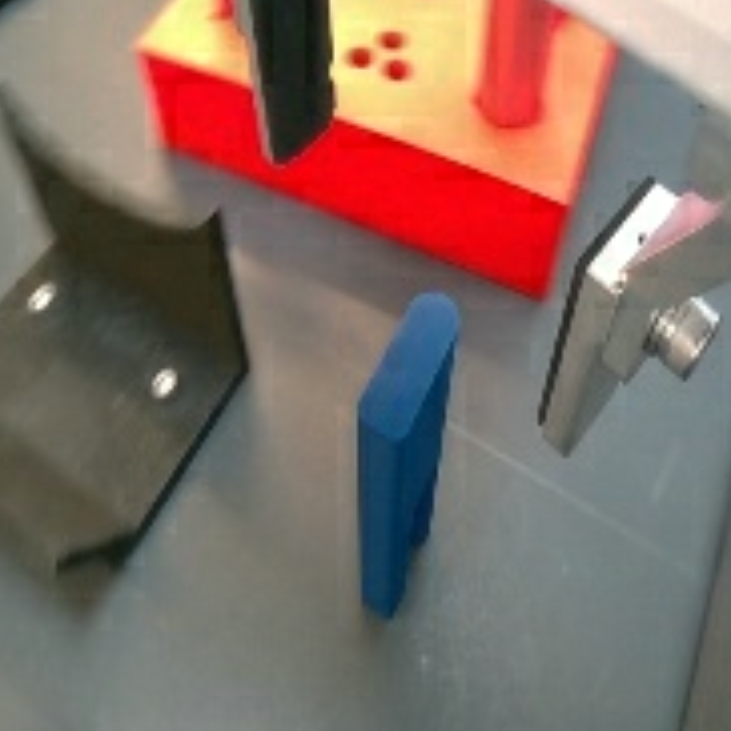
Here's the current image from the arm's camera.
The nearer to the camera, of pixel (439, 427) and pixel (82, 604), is pixel (439, 427).
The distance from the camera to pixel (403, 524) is 7.8 inches.
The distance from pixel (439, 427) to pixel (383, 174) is 5.5 inches.
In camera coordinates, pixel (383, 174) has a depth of 12.2 inches.
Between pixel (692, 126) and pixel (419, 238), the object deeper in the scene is pixel (692, 126).
